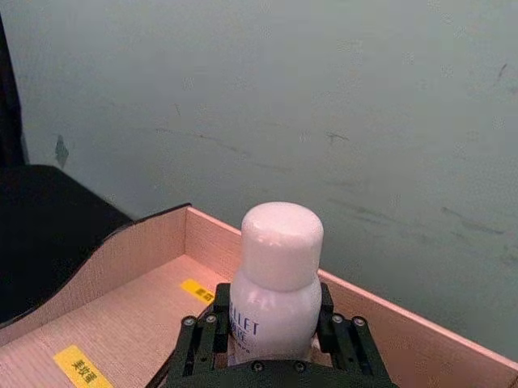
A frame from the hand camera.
### Planning a pinch grasp: is the rounded cap narrower than the 6.5 cm finger gap? Write 1 for yes and 0 for no.
1

### Estimate the distance between the camera and the rounded cap. (Unit: cm)
I'd estimate 11.9 cm.

